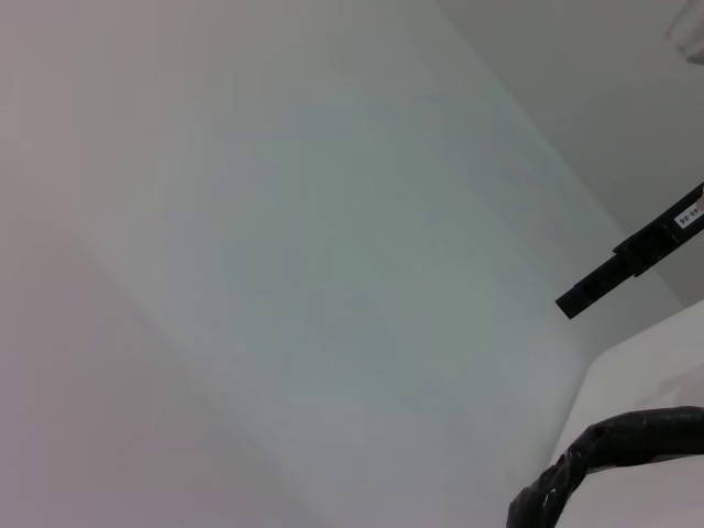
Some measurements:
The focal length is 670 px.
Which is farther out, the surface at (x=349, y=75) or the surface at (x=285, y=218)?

the surface at (x=349, y=75)

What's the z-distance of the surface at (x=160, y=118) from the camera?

480 millimeters

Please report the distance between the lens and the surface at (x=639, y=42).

630 millimeters

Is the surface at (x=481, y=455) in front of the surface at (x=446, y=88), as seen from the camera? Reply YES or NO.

YES

